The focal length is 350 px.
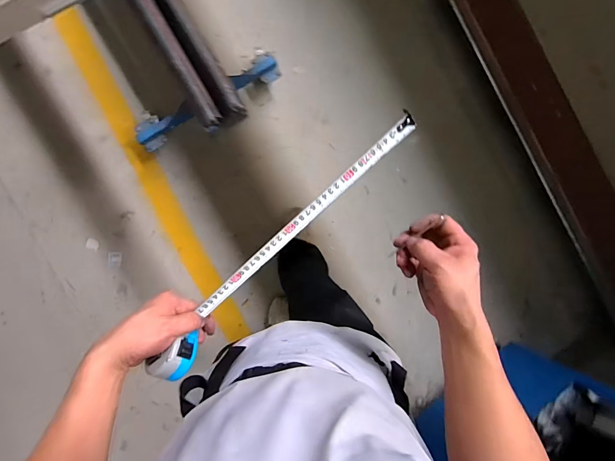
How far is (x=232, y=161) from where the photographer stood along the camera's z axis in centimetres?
143.9

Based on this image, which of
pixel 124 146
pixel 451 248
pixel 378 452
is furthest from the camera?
pixel 124 146

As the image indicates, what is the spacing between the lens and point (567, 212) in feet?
4.760

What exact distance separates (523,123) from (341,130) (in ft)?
2.417

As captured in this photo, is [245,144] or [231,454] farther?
[245,144]

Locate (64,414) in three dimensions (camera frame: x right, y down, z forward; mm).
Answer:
(-270, 205, 387)

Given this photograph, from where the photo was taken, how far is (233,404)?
0.399m

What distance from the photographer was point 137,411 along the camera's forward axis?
1.464m

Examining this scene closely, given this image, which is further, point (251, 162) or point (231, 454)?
point (251, 162)

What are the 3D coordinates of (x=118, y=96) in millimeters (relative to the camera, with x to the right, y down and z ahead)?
(-747, -530, 1371)

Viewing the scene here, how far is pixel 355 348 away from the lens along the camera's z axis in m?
0.578

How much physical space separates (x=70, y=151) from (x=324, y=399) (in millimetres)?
1512

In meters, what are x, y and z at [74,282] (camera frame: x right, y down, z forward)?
(-0.960, 0.213, 1.431)

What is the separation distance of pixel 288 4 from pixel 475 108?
2.952ft

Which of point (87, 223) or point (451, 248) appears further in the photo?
point (87, 223)

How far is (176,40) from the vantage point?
60.8 centimetres

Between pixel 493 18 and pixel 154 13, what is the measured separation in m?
1.552

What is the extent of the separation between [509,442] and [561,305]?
1.417m

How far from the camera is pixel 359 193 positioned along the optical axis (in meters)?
1.465

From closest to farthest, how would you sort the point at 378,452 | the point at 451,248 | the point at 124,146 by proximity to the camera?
the point at 378,452 → the point at 451,248 → the point at 124,146

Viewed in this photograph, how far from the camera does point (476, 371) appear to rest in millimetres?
401

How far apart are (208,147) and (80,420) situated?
45.50 inches

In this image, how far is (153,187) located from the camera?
1.419m
